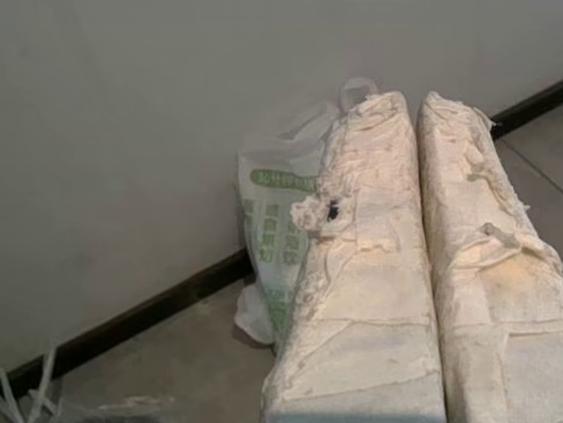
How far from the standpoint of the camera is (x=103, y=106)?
2.763 ft

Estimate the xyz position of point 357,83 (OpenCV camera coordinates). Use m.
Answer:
(0.103, -0.173, 1.005)

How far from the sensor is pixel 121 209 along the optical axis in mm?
950

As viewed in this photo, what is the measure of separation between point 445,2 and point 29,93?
54.8 cm

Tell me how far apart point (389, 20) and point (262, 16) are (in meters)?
0.193

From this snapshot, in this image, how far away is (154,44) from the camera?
82.3 cm

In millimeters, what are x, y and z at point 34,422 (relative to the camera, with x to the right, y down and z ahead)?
(-283, 241, 901)

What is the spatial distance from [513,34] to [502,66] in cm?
5.7

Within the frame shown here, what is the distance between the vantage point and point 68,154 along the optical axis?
859 mm

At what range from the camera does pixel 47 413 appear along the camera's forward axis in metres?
0.929

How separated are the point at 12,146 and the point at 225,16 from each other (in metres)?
0.269

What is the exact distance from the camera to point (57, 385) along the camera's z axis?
106.2cm

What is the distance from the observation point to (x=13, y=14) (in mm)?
728

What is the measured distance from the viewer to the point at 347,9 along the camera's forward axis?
0.920 metres

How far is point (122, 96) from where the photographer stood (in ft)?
2.772

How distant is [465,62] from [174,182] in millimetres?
465

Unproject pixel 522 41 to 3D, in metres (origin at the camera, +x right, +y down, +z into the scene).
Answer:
(0.373, -0.264, 1.120)
